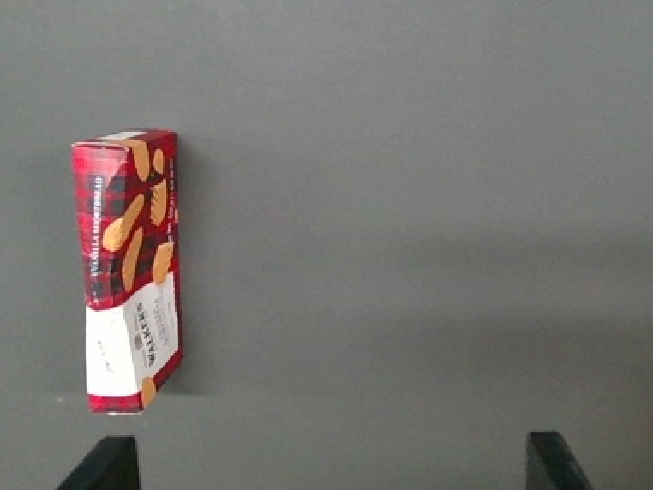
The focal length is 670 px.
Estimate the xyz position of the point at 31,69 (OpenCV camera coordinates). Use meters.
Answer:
(-0.229, -0.138, 0.533)

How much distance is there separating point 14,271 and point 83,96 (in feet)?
0.522

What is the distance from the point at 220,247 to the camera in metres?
0.564

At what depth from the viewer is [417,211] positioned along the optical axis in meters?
0.547

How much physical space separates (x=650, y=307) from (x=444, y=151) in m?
0.227

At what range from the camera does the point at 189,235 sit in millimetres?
562

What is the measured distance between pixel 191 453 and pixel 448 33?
428 millimetres

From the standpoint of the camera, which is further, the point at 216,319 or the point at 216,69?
the point at 216,319

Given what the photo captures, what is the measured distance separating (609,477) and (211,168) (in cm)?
47.6

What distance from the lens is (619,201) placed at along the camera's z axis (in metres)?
0.534

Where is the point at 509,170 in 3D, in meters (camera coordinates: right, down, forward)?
(0.150, -0.061, 0.533)

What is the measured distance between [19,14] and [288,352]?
0.344 metres

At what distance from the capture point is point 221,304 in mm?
578

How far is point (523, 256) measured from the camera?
55.1cm

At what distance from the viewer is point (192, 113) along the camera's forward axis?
536 millimetres

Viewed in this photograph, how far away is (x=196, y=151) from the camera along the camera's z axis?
1.783 ft

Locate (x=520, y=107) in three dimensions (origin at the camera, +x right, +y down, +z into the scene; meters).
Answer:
(0.156, -0.111, 0.520)

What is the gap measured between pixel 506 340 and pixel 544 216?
0.114 metres

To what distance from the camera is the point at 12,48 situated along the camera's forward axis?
530 mm

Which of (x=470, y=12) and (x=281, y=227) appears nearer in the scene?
(x=470, y=12)
